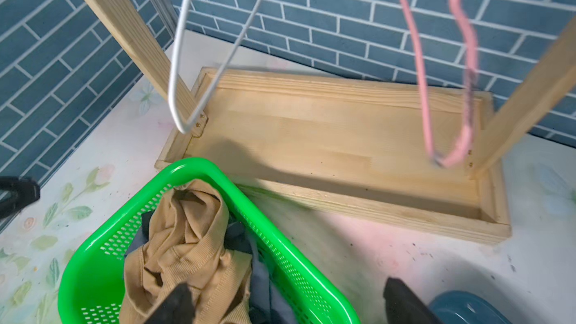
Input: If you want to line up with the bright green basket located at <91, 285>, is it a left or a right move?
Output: left
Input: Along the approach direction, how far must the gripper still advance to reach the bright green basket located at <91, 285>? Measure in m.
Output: ~0.204 m
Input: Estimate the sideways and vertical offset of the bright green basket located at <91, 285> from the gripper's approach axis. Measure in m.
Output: 0.281 m to the left / 0.274 m down
